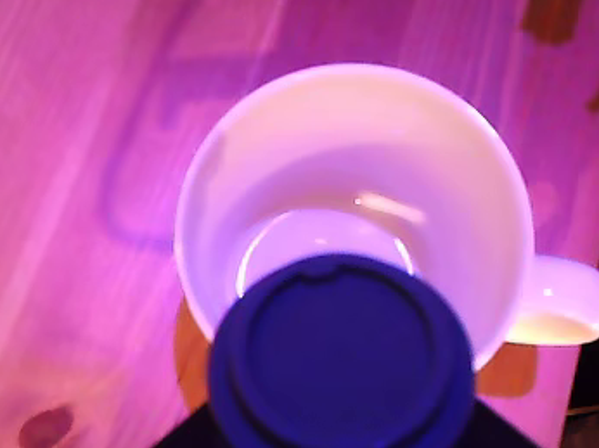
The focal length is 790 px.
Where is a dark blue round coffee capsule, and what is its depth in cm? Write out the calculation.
Position in the image: (341, 376)
Endpoints: (208, 377), (471, 377)
Apparent size = 471 - 208 = 263 px
Physical size ~ 2.9 cm
Distance from the camera = focal length * physical size / apparent size = 790 * 2.9 / 263 = 8.7 cm
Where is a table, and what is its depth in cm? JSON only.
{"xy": [7, 56], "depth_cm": 26.8}
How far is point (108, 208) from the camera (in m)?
0.257
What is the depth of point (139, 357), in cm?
24.5
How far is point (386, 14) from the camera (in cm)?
28.5
